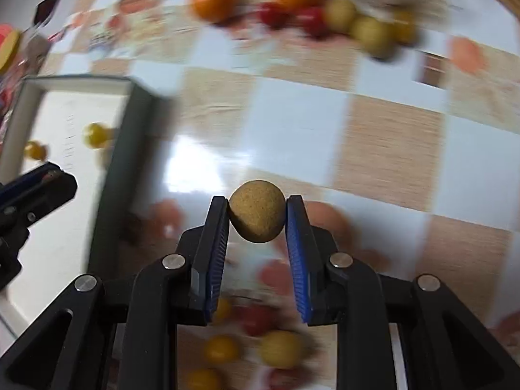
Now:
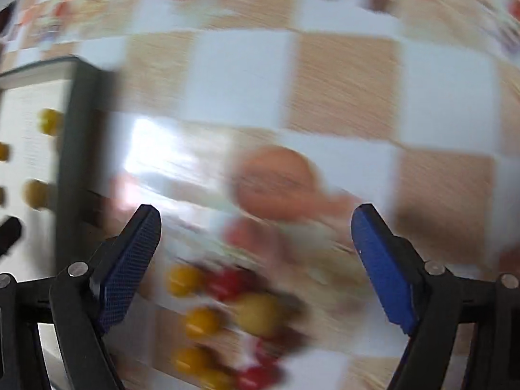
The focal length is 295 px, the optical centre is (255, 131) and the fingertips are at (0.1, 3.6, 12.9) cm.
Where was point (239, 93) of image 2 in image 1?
[292, 145]
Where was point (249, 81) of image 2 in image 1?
[303, 135]
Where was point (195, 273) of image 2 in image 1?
[226, 305]
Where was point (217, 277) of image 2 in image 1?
[247, 312]
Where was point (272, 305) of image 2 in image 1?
[294, 342]
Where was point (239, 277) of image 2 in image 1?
[266, 314]
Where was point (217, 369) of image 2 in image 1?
out of view
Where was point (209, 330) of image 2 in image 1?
[227, 357]
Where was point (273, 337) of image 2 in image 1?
[288, 369]
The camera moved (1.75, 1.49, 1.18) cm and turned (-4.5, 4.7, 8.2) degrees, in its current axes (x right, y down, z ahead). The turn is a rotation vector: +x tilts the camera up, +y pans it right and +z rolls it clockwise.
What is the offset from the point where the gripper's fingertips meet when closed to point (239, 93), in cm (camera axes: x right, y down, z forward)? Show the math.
Same point in image 1: (292, 145)
Lens distortion: small
Corrected for the turn = (292, 145) rotated by (4.5, -4.7, -8.2) degrees = (268, 118)
Shift in x = 268 - 239 = 29 px
Pixels from centre = 268 - 255 = 13 px
Depth = (focal length * move right - pixels from centre * move ahead) / shift = (295 * 1.75 - 13 * 1.18) / 29 = (516.25 - 15.34) / 29 = 500.91 / 29 = 17.3 cm
Right of the camera = (x - centre x) * depth / focal length = (239 - 255) * 17.3 / 295 = -0.9 cm
Down from the camera = (y - centre y) * depth / focal length = (93 - 131) * 17.3 / 295 = -2.2 cm
Offset = (right, down, depth) - fingertips = (-0.9, -2.2, 17.3) - (0.1, 3.6, 12.9) = (-1.0, -5.8, 4.4) cm
Between the fingers? no
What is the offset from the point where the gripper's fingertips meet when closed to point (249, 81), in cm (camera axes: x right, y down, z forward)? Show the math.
Same point in image 1: (303, 135)
Lens distortion: small
Corrected for the turn = (303, 135) rotated by (4.5, -4.7, -8.2) degrees = (277, 107)
Shift in x = 277 - 249 = 28 px
Pixels from centre = 277 - 255 = 22 px
Depth = (focal length * move right - pixels from centre * move ahead) / shift = (295 * 1.75 - 22 * 1.18) / 28 = (516.25 - 25.96) / 28 = 490.29 / 28 = 17.5 cm
Right of the camera = (x - centre x) * depth / focal length = (249 - 255) * 17.5 / 295 = -0.4 cm
Down from the camera = (y - centre y) * depth / focal length = (81 - 131) * 17.5 / 295 = -3.0 cm
Offset = (right, down, depth) - fingertips = (-0.4, -3.0, 17.5) - (0.1, 3.6, 12.9) = (-0.5, -6.6, 4.6) cm
Between the fingers? no
